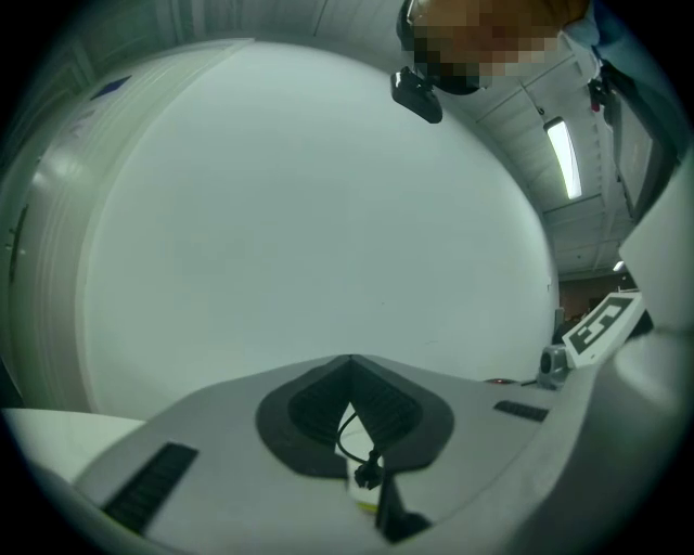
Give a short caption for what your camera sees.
Fisheye view of a gripper facing a blank wall
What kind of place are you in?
I'm indoors, facing a large plain wall, with a lit ceiling light overhead.
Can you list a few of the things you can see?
Gripper, cable, pale wall, ceiling light, black-and-white marker
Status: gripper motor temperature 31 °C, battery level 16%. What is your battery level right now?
16%
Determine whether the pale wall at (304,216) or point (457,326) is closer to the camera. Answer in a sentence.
Between the pale wall at (304,216) and point (457,326), the one closer to the camera is the pale wall at (304,216).
